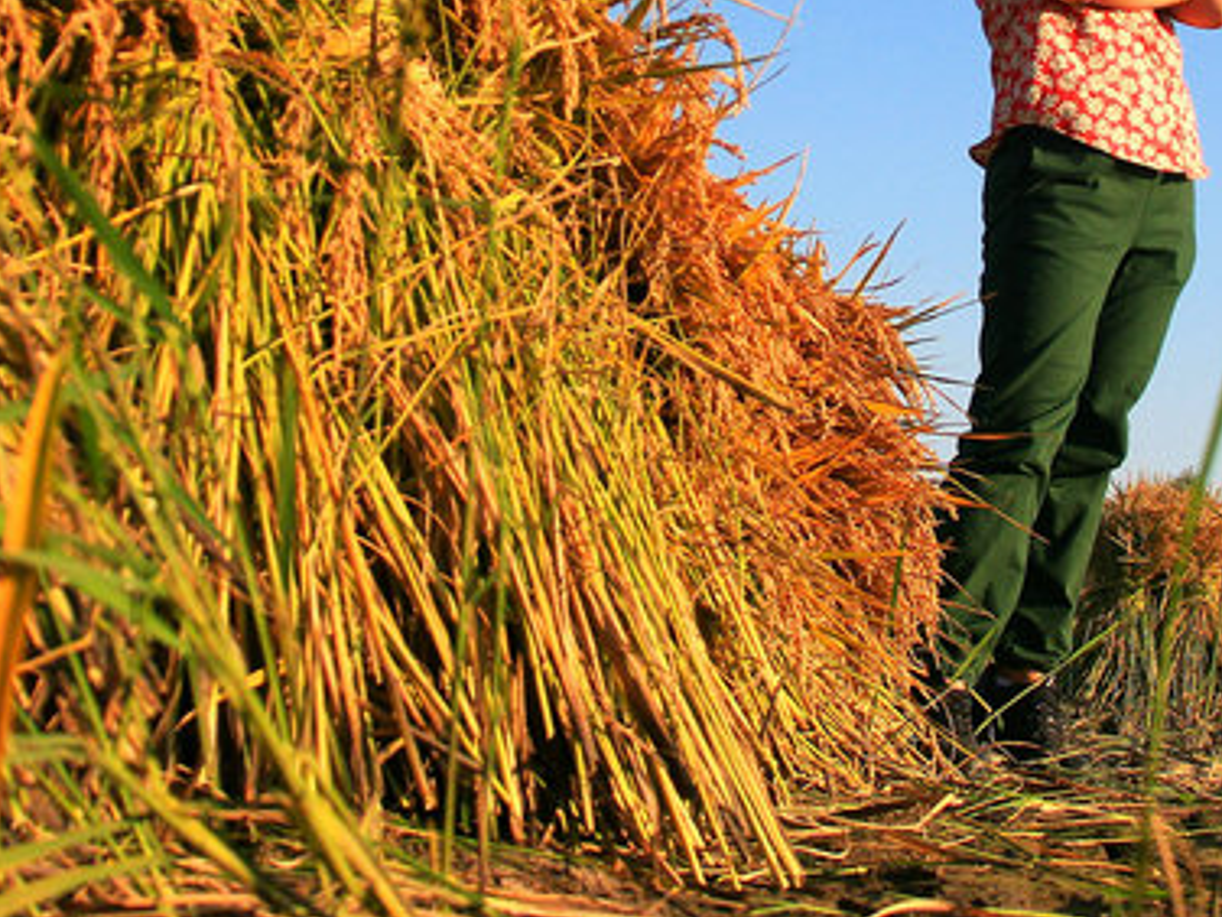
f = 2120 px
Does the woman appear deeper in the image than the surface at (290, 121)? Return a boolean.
True
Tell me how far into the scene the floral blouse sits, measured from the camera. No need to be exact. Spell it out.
Eleven feet
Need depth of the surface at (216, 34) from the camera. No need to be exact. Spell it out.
Seven feet
